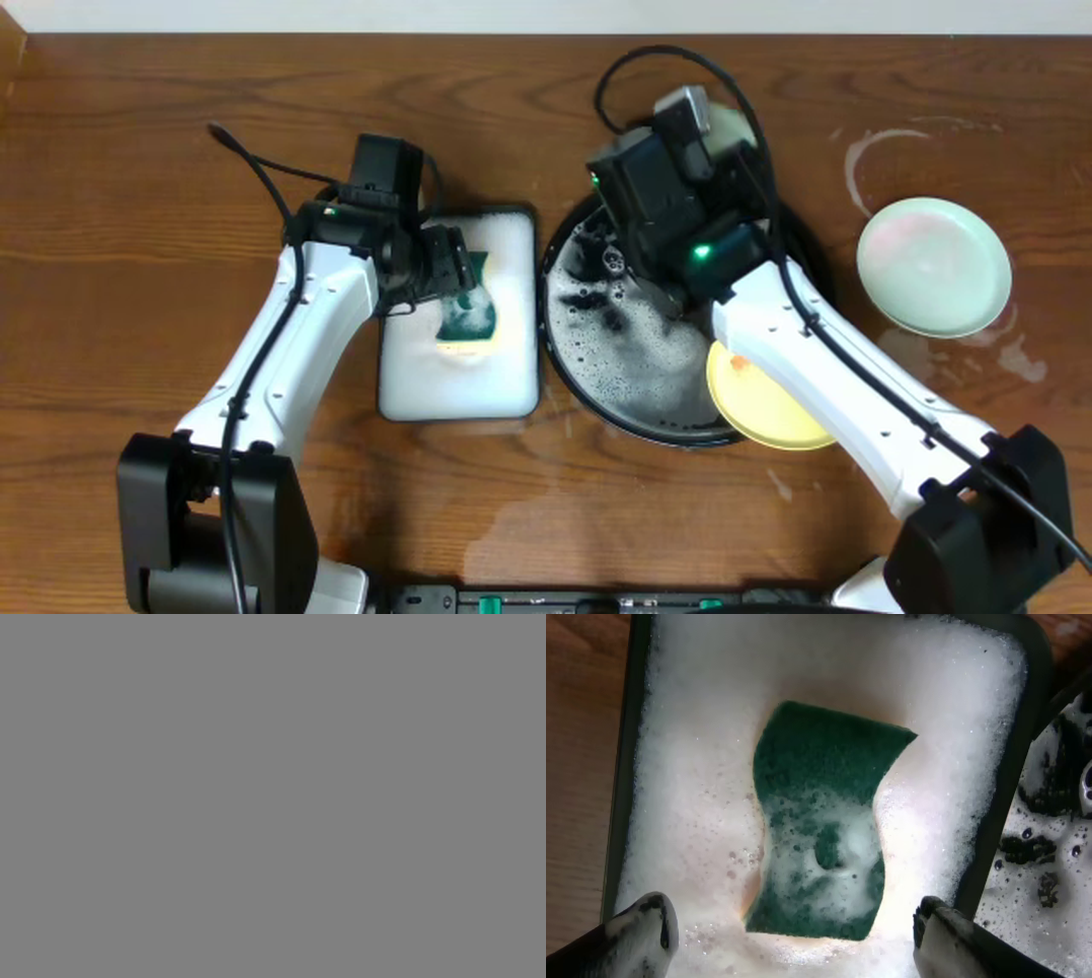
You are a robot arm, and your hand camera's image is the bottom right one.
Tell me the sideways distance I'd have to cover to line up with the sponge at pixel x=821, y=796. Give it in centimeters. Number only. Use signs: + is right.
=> 1.4
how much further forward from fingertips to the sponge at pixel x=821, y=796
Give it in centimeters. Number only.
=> 6.9
